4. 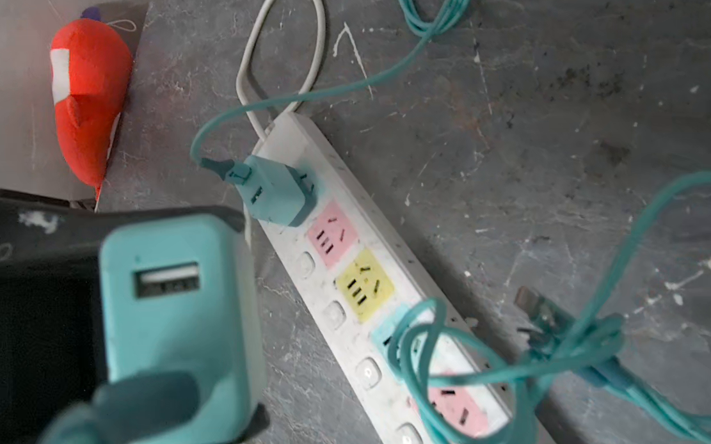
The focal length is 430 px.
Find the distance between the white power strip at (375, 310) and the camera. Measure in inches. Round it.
I'd say 11in.
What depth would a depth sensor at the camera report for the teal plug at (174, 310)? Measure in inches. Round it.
It's 3in away.
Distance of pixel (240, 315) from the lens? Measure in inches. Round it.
Roughly 3in from the viewpoint.
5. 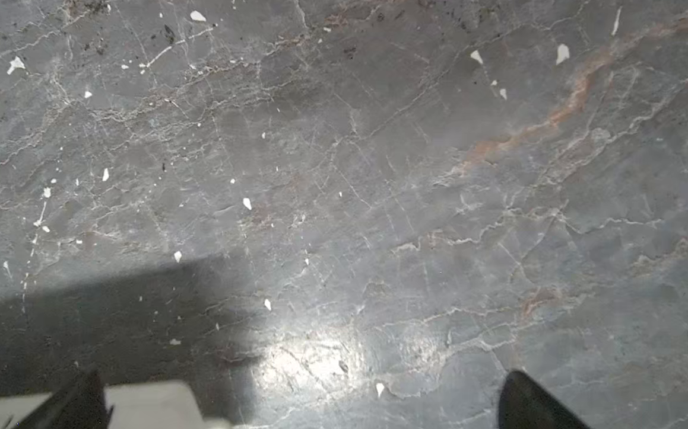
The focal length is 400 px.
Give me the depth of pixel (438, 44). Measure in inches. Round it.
9in, roughly.
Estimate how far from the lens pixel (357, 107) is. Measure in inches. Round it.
9in or so.
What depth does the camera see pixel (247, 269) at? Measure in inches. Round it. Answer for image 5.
9in from the camera.
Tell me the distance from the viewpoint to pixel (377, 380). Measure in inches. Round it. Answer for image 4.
It's 11in away.
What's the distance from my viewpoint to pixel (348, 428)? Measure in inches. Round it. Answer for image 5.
10in, roughly.
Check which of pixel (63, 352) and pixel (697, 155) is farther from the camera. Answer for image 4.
Pixel (697, 155) is further.
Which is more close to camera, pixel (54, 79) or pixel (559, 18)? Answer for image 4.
Pixel (559, 18) is closer to the camera.
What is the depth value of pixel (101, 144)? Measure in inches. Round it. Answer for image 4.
It's about 22in away.
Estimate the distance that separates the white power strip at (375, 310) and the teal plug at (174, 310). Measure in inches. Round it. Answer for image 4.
My estimate is 8in.
